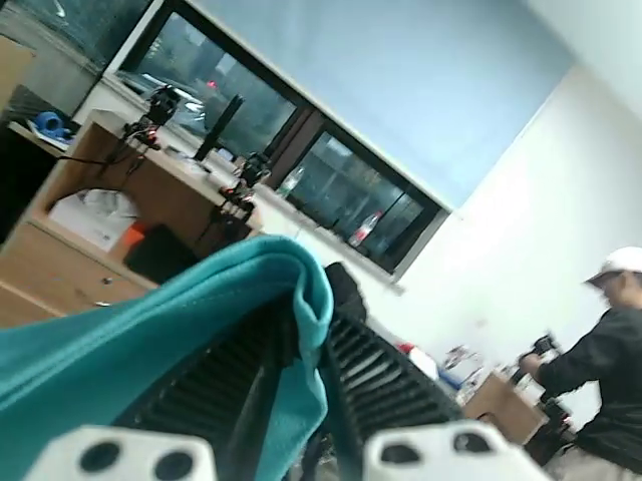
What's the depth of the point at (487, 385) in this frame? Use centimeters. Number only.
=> 188.6
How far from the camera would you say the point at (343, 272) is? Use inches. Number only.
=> 87.3
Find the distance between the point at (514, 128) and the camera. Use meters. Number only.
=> 2.342
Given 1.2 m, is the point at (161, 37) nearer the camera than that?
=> nope
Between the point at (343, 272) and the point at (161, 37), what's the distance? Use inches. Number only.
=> 54.8
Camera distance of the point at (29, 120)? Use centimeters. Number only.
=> 165.4
